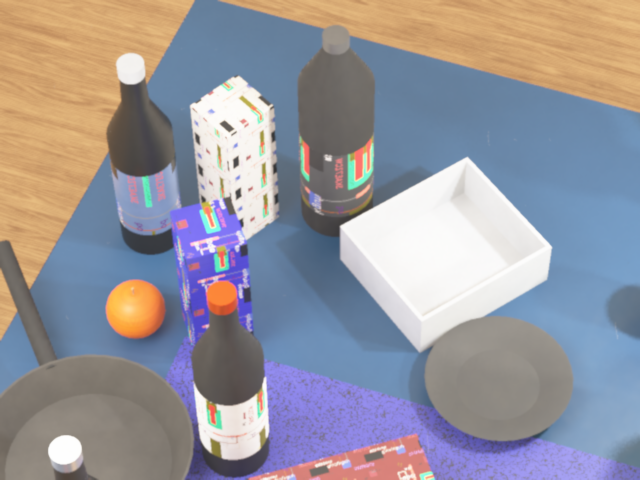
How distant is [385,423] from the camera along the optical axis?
2.148 metres

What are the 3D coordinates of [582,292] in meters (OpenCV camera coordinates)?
(0.312, 0.062, 2.254)

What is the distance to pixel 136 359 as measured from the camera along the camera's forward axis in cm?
220.4

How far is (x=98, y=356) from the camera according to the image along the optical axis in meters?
2.153

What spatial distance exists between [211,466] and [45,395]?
0.211m

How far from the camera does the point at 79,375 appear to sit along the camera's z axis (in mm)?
2161

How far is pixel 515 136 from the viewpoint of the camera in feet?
7.878

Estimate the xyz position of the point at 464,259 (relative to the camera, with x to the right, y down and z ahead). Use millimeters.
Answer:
(174, 23, 2282)

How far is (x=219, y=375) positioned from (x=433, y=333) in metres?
0.336

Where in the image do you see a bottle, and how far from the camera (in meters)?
[142, 163], 2.156 meters

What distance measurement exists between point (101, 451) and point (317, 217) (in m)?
0.393

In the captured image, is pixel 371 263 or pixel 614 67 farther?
pixel 614 67

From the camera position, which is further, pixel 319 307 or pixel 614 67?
pixel 614 67

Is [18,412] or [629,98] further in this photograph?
[629,98]

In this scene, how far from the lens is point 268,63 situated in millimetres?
2481

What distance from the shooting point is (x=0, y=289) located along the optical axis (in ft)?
9.896

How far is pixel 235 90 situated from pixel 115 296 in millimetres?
275

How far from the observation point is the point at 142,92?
2.101m
